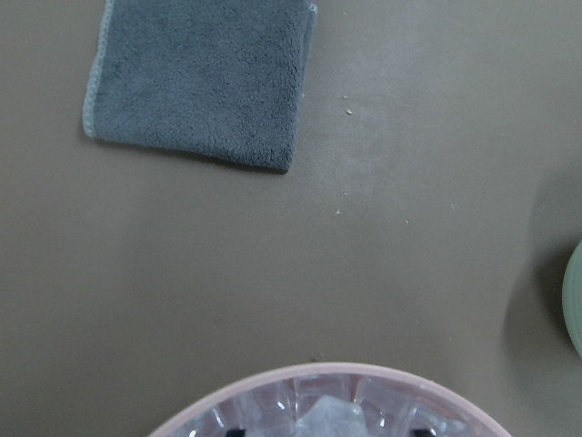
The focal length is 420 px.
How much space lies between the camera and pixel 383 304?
0.862 ft

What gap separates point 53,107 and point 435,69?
0.250 meters

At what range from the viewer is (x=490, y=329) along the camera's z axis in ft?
0.894

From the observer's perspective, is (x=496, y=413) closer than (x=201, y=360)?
No

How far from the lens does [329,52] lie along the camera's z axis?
284mm

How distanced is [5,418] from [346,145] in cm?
24.6

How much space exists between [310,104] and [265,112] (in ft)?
0.115

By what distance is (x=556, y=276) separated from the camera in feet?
0.941

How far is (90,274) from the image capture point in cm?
23.6

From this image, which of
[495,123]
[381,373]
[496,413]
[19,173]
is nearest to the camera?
[381,373]

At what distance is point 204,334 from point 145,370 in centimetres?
3.7

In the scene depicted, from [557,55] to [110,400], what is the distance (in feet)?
1.260

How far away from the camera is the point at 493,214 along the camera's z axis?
0.286m

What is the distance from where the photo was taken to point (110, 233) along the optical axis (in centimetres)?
24.1

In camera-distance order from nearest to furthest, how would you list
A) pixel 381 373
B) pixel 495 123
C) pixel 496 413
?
pixel 381 373 < pixel 496 413 < pixel 495 123

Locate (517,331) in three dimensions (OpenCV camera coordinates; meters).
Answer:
(0.148, 0.075, 0.275)

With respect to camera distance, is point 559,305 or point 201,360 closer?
point 201,360

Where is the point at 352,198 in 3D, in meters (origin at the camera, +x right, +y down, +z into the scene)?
(0.039, -0.012, 0.270)

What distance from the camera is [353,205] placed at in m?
0.270

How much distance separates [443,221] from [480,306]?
0.196 feet

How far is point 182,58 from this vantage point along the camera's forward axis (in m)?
0.256

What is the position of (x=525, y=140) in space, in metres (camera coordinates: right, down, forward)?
(0.167, -0.055, 0.301)

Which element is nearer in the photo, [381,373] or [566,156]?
[381,373]
